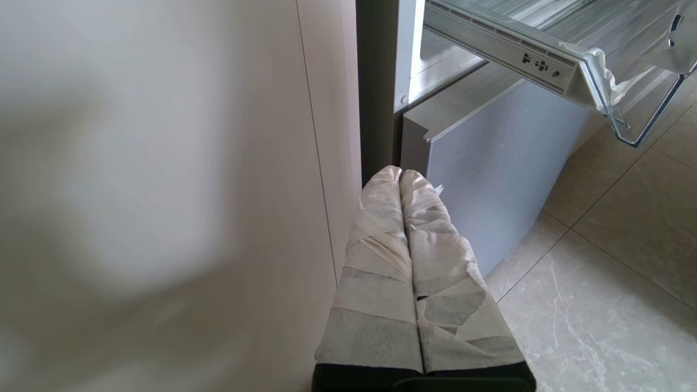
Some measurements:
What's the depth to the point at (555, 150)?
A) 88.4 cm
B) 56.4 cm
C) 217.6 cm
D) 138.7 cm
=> A
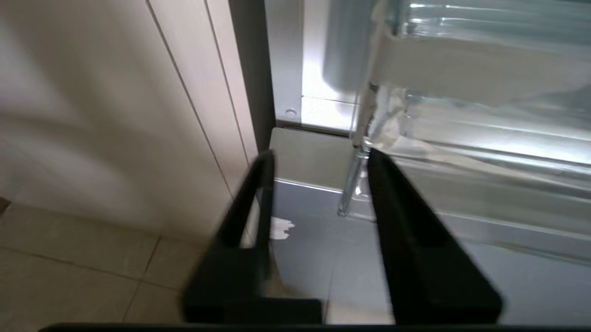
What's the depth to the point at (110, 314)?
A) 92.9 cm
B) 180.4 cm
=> A
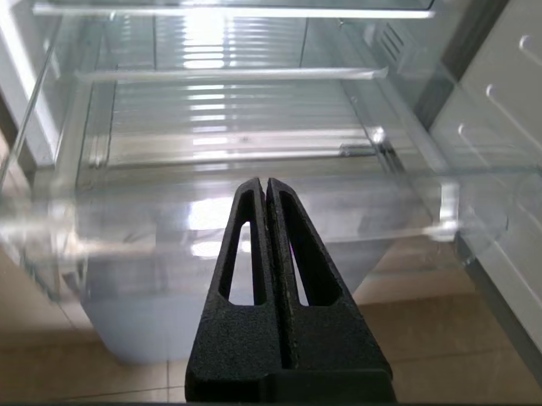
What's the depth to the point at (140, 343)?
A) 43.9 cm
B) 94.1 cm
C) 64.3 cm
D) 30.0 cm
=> B
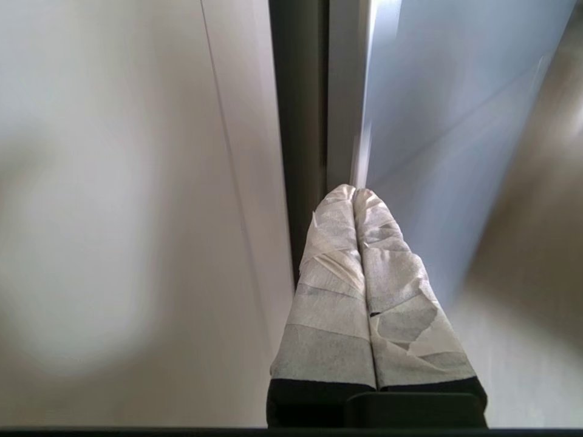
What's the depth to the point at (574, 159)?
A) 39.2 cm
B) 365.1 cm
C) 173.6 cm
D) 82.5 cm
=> C
